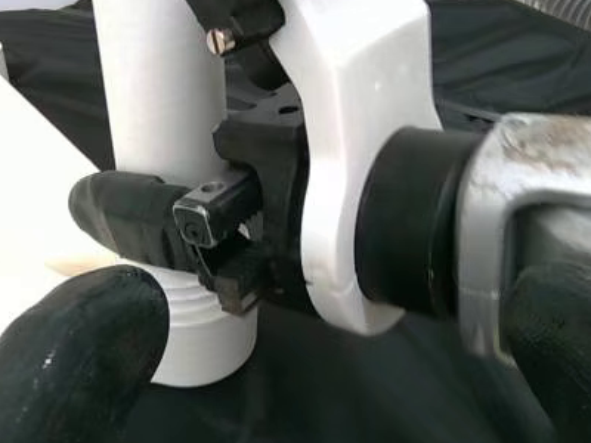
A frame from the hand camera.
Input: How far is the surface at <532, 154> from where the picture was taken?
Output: 12.3 centimetres
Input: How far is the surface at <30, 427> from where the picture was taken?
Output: 5.9 centimetres
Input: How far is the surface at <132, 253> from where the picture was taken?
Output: 18.6 centimetres
